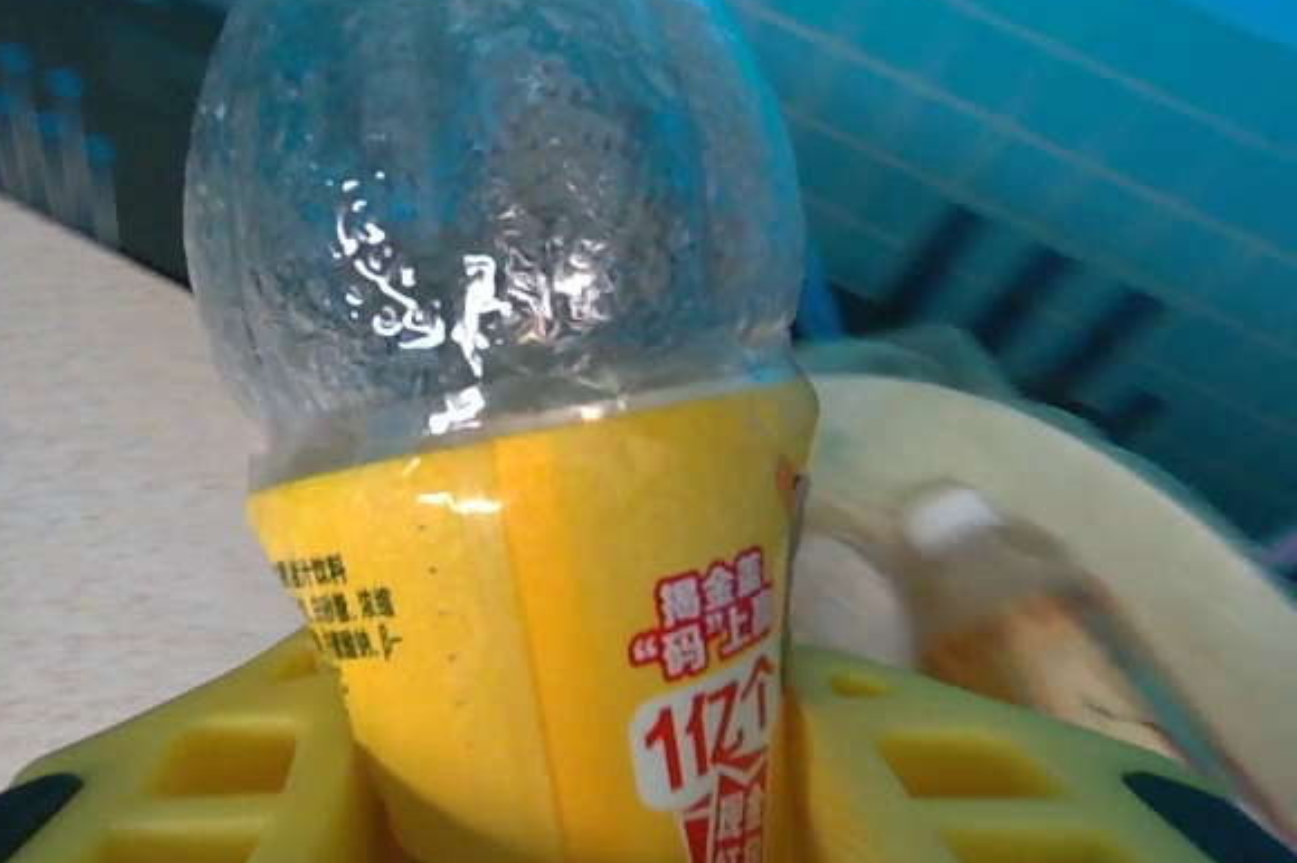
(1) If the cap at (942, 515) slides right in the image, does the sideways gap between it and the bottle at (495, 229) get smaller?
A. yes
B. no
Solution: B
(2) Cutting a taut straight cable from the camera to each object, which object, the bottle at (495, 229) or the cap at (942, 515), gets the longer cable?
A. the cap
B. the bottle
Solution: A
(3) Would a stick that only spans the distance from the camera to the bottle at (495, 229) be long enough to touch the cap at (942, 515) from the camera?
A. no
B. yes
Solution: A
(4) If a spotlight sweeping sideways lit the cap at (942, 515) first and then the bottle at (495, 229), which way was it moving, right or left?
A. left
B. right
Solution: A
